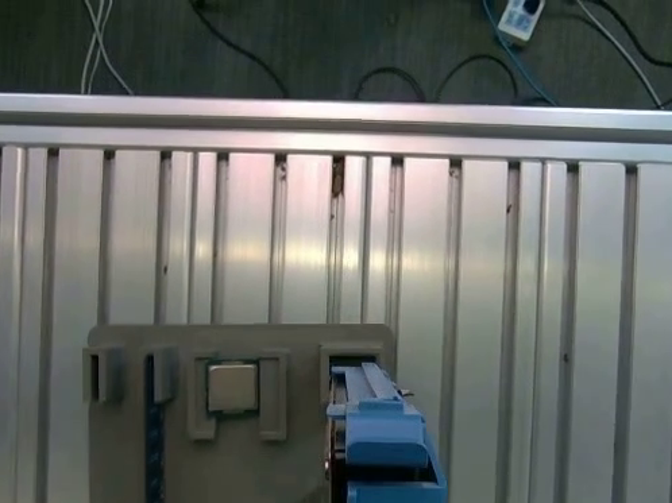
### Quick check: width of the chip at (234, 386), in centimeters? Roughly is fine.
3 centimeters

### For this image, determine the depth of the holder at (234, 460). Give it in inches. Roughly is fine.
14 inches

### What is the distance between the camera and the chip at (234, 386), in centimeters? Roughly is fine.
35 centimeters

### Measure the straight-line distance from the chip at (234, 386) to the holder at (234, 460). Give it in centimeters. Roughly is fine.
5 centimeters

